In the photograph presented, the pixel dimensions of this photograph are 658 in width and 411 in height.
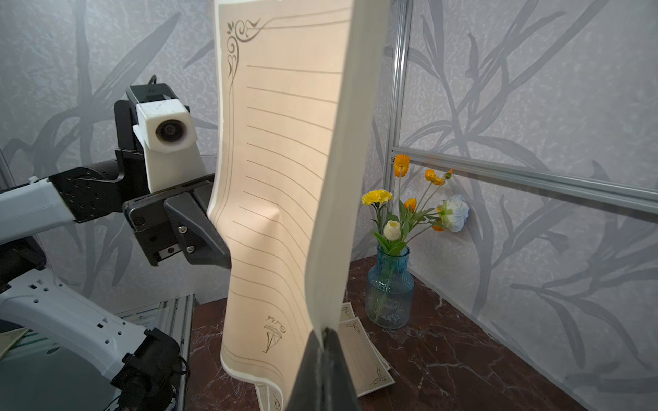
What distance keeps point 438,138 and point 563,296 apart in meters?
0.455

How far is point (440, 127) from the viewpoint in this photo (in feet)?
2.265

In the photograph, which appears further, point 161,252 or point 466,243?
point 466,243

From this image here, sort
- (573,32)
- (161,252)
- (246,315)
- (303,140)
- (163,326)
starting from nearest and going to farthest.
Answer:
1. (303,140)
2. (246,315)
3. (161,252)
4. (573,32)
5. (163,326)

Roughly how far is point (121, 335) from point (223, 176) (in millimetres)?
384

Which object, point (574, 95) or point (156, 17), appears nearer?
point (574, 95)

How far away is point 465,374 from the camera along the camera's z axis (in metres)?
0.503

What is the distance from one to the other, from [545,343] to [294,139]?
73.9 cm

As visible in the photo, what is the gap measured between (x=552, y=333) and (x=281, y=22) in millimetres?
750

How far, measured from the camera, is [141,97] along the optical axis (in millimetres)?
172

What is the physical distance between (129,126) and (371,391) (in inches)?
22.75

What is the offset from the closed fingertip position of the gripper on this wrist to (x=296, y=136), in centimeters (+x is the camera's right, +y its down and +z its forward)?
(-1.2, -8.0, 1.0)

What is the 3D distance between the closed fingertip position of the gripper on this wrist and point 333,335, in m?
0.010

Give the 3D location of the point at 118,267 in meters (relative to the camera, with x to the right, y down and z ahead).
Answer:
(-0.554, 0.154, 0.631)

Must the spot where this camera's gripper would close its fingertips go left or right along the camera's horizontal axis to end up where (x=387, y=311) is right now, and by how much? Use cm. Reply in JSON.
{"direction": "right", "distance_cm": 17.0}

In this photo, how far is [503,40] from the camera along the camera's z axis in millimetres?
520

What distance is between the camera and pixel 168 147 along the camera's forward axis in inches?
7.16

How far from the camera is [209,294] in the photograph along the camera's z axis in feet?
2.476

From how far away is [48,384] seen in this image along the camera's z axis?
485 millimetres

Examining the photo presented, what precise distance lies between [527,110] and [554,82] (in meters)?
0.059

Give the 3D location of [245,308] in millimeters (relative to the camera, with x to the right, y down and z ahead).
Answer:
(-59, 73, 178)

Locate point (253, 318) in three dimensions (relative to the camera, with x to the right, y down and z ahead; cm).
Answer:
(-5.2, 8.0, 17.6)

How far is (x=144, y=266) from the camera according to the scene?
657mm

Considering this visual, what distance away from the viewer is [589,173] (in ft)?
1.411

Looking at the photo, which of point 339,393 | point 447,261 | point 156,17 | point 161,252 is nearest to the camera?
point 339,393

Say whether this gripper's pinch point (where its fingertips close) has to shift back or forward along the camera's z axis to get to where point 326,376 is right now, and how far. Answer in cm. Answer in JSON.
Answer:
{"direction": "back", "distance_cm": 2.6}

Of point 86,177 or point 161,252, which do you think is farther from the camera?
point 86,177
